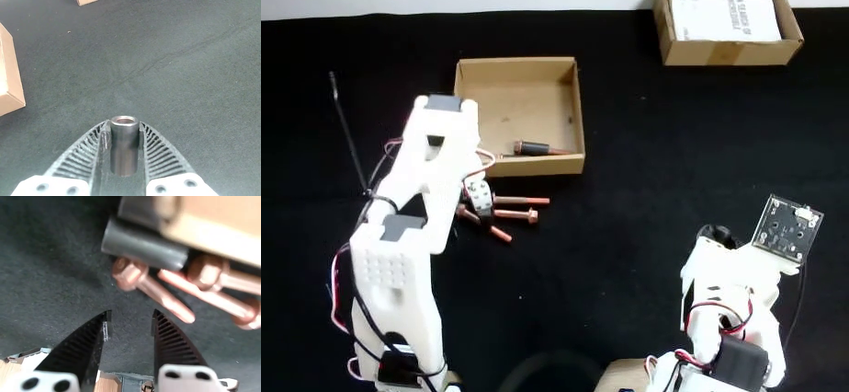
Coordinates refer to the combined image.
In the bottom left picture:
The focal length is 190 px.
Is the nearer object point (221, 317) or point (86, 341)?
point (86, 341)

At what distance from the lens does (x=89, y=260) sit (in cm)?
11.0

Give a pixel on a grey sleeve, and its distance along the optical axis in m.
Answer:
(142, 245), 0.082 m

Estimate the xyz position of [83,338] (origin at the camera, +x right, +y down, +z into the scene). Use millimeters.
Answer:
(-24, 26, 102)

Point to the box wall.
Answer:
[212, 224]

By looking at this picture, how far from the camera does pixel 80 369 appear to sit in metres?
0.082

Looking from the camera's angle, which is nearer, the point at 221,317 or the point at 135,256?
the point at 135,256

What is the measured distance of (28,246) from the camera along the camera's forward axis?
111 millimetres

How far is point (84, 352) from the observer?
9.2cm

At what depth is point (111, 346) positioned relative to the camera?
0.734 feet

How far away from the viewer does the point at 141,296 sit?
13.3 centimetres

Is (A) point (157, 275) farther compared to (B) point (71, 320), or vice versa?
(B) point (71, 320)

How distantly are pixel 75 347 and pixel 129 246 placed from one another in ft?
0.187

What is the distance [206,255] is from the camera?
0.294 feet

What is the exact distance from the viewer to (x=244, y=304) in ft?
0.366

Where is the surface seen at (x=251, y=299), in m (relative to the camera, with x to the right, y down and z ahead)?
(0.076, 0.005, 0.113)

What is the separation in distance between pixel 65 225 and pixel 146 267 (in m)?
0.046

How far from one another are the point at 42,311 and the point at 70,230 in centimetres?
10.6

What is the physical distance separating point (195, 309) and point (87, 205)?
10.3 cm
